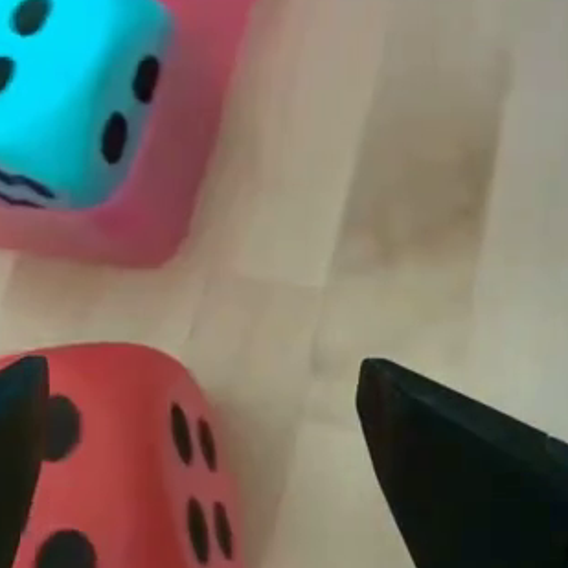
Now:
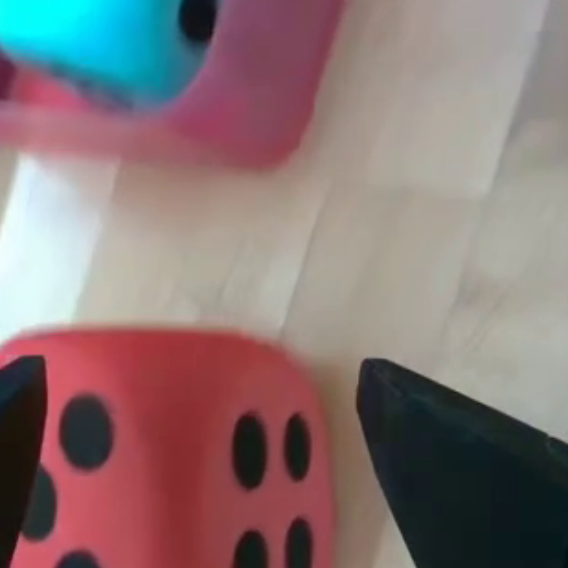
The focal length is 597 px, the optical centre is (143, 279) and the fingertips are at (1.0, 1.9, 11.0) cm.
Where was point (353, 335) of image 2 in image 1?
[231, 390]
